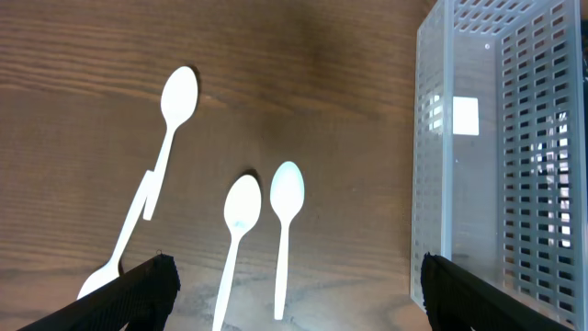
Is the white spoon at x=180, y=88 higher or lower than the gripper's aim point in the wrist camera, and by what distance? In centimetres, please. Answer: up by 0.5 centimetres
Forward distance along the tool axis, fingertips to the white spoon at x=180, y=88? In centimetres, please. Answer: approximately 25.8 centimetres
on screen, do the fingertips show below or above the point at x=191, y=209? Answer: below
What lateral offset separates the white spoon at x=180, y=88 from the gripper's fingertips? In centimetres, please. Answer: left by 12.6 centimetres
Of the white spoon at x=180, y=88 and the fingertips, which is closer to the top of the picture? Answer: the white spoon at x=180, y=88
